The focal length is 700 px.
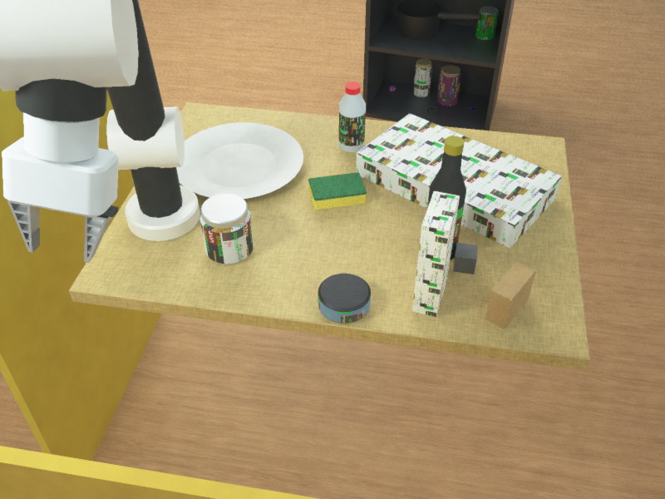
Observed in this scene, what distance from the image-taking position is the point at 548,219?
1.307 metres

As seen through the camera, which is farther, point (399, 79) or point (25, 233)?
point (399, 79)

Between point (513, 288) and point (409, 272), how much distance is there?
0.630 feet

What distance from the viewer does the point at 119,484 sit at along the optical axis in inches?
31.73

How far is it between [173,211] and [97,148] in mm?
602

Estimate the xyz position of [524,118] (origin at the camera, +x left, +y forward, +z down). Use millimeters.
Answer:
(-798, 2936, -545)

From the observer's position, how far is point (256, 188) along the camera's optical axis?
136.1 cm

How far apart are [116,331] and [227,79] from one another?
1664 millimetres

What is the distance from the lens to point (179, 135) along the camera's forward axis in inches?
47.09

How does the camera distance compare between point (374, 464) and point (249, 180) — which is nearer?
point (249, 180)

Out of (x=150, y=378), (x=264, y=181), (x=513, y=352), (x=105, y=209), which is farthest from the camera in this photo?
(x=150, y=378)

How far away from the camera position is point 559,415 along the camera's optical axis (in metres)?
1.872

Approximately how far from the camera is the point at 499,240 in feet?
4.122

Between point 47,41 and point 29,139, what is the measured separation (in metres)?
0.102

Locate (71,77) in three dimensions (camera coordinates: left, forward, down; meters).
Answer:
(0.221, 0.596, -0.145)

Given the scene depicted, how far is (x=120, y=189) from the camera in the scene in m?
1.752

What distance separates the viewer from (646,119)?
293.0 cm
